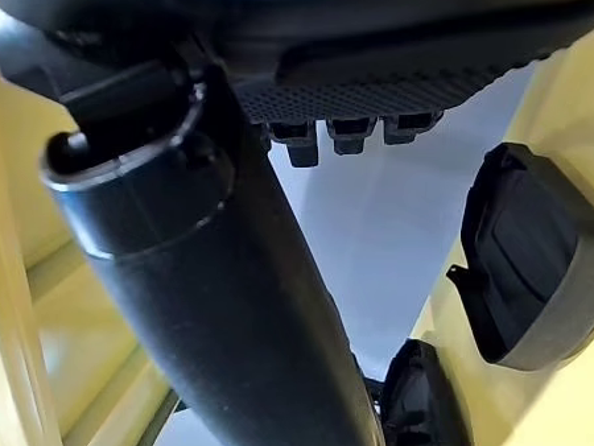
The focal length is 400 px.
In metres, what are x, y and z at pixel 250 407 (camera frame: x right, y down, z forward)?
(-0.009, 0.035, 0.074)

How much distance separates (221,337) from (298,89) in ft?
0.14

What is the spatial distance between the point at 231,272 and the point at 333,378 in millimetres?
35

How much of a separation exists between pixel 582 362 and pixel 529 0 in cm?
30.2

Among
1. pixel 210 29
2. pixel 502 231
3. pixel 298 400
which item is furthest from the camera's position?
pixel 502 231

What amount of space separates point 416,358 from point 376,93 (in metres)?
0.55

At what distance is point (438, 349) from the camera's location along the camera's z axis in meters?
0.56

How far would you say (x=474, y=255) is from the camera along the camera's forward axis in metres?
0.42

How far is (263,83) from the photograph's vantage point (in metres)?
0.06

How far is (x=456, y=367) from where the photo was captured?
0.48m

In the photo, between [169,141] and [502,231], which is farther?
[502,231]

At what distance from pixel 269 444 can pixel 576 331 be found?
27.1 cm

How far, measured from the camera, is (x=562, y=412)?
0.898ft

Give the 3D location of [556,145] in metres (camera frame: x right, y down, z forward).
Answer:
(0.248, -0.073, 0.383)

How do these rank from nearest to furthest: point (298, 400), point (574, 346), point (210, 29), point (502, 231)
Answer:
1. point (210, 29)
2. point (298, 400)
3. point (574, 346)
4. point (502, 231)

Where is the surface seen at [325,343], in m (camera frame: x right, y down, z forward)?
(0.006, 0.024, 0.078)

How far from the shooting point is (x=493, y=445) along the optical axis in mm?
353

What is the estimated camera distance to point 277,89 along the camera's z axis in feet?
0.22

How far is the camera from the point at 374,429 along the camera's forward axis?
0.10 m

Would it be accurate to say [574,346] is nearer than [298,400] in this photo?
No

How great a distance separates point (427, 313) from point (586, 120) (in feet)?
1.25

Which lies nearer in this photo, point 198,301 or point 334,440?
point 198,301

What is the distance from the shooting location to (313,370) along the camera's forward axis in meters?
0.08
